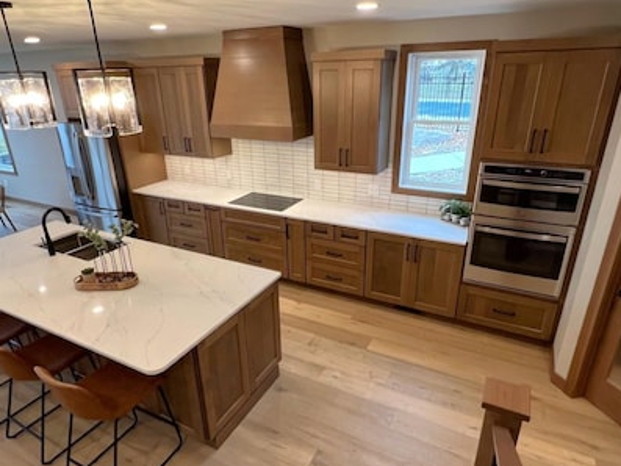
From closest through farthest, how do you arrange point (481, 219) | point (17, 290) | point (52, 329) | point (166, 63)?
point (52, 329)
point (17, 290)
point (481, 219)
point (166, 63)

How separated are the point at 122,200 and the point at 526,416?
181 inches

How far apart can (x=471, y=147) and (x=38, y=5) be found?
3240 millimetres

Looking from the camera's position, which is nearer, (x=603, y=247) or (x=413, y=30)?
(x=603, y=247)

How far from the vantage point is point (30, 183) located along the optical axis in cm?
671

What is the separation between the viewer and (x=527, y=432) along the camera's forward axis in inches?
99.4

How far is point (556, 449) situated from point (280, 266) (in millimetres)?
2683

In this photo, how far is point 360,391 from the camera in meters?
2.85

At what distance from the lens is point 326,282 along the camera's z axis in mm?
3973

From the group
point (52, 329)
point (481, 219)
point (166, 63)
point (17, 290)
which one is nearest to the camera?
point (52, 329)

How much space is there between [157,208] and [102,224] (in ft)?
2.70

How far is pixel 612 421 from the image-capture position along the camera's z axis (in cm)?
260

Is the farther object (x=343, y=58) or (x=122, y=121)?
(x=343, y=58)

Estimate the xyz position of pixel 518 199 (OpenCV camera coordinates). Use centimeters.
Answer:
(152, -24, 295)

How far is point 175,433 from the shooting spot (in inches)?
99.0

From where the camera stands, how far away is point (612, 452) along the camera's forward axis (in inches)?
94.2

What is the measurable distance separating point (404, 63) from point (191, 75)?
2.18m

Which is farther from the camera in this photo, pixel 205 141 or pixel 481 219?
pixel 205 141

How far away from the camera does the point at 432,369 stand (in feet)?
10.0

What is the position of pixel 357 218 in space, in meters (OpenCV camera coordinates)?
(0.44, -0.14, 3.78)

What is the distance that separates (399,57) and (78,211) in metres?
4.30

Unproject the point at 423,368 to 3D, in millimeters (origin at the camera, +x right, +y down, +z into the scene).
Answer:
(869, 1054, 3075)

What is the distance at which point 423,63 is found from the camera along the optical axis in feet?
11.3
